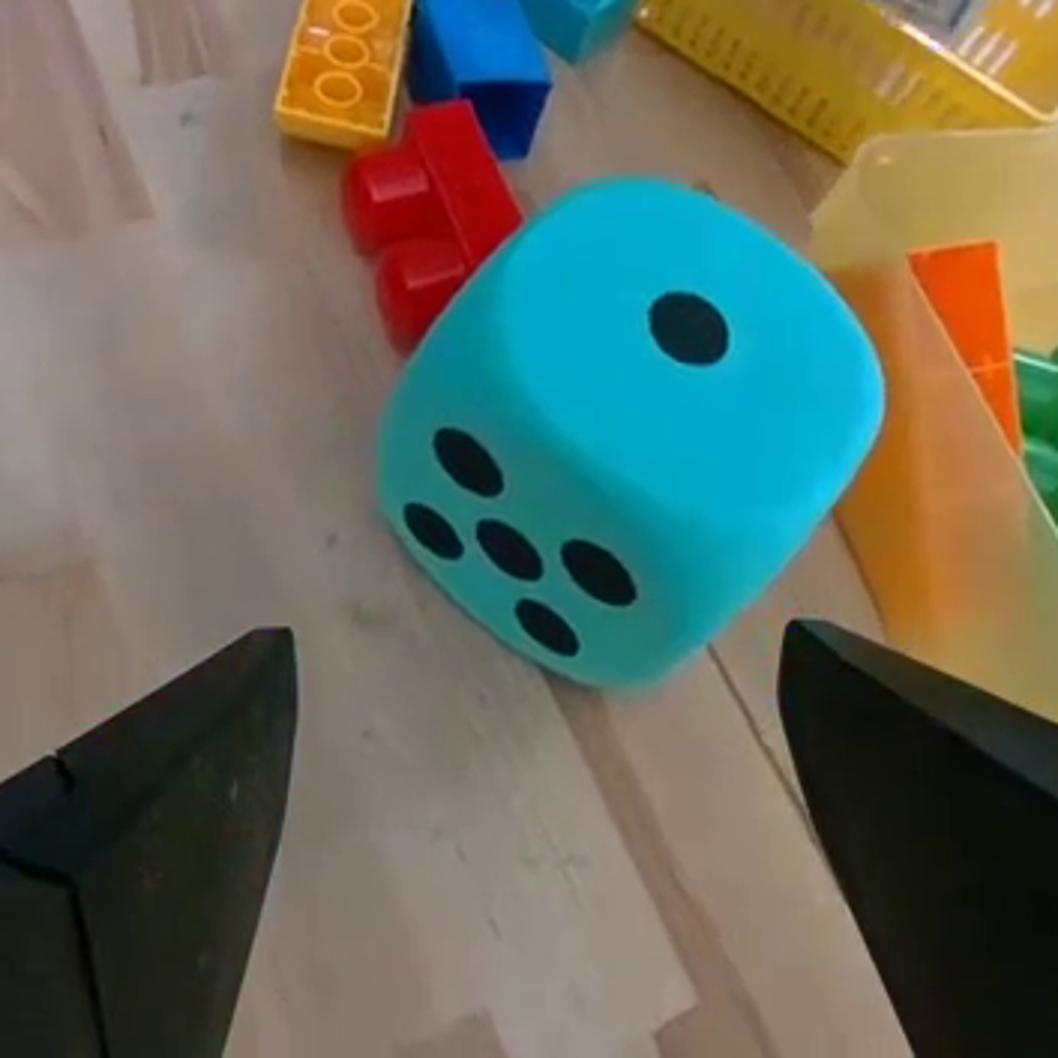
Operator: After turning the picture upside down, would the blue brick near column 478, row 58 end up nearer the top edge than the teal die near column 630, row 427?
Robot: No.
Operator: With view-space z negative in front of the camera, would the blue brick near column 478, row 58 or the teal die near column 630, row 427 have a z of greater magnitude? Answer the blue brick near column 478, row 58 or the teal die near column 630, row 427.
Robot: The blue brick.
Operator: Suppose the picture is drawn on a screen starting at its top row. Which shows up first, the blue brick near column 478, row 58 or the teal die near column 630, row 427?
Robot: The blue brick.
